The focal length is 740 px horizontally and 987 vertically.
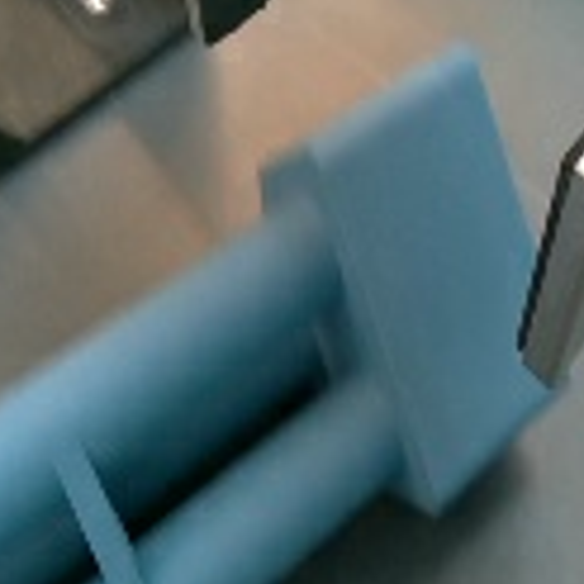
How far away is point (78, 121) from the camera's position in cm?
24.4

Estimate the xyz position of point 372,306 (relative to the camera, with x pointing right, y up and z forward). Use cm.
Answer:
(1.6, -0.2, 14.4)

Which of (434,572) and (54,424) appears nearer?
(54,424)

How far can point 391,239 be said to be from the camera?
145 mm

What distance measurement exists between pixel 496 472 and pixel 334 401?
0.051 m

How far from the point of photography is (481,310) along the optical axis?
15.3cm

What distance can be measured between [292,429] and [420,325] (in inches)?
1.22

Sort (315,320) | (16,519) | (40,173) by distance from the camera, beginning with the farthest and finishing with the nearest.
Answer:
(40,173)
(315,320)
(16,519)

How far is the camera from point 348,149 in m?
0.141

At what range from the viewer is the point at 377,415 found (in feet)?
0.499

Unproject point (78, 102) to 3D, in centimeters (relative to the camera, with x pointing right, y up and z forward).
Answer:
(-6.7, 4.5, 24.0)

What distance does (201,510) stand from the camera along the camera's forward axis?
0.477 ft

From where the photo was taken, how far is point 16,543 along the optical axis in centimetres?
13.2

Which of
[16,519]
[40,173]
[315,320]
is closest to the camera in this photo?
[16,519]

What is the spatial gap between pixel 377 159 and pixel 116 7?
0.504ft

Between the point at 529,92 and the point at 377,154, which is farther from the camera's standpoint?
the point at 529,92

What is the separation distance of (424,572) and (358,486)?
0.095 feet

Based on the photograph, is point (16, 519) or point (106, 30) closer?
point (16, 519)

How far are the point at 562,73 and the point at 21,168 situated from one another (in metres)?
0.182

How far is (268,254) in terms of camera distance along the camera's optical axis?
0.145m

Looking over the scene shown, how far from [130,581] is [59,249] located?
10.4 cm

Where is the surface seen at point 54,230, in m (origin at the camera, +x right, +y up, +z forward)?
(-0.069, 0.014, 0.221)

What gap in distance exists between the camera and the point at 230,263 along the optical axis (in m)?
0.144
